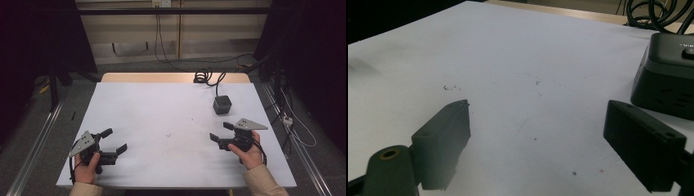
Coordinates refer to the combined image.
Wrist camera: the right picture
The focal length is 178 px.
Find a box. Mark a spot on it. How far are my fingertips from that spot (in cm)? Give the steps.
Where the fingertips would meet: at (534, 111), depth ≈ 11.2 cm
Box: at (670, 82), depth ≈ 15.3 cm
Ahead = object depth − fingertip depth = 15.3 − 11.2 = 4.1 cm
Right of the fingertips ≈ 12.2 cm
Down from the fingertips ≈ -2.3 cm
Straight-line distance = √(ahead² + right² + down²) = √(4.1² + 12.2² + (-2.3)²) = 13.1 cm
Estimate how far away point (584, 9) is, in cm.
139.1
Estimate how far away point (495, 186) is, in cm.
14.4
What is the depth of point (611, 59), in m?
0.255
